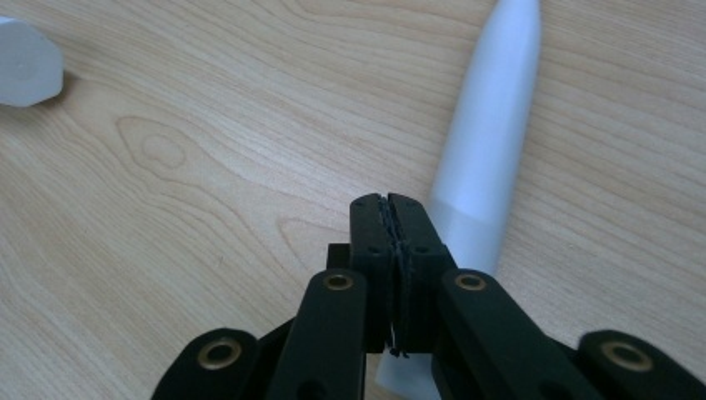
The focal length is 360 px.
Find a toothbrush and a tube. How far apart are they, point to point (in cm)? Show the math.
Toothbrush: at (490, 157), depth ≈ 12.3 cm
Tube: at (25, 64), depth ≈ 15.9 cm
Difference across the image ≈ 19.6 cm
Depth difference = 15.9 − 12.3 = 3.6 cm
Straight-line distance = √(difference across the image² + depth difference²) = √(19.6² + 3.6²) = 19.9 cm
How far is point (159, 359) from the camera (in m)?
0.126
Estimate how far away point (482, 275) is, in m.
0.074
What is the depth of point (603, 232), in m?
0.120
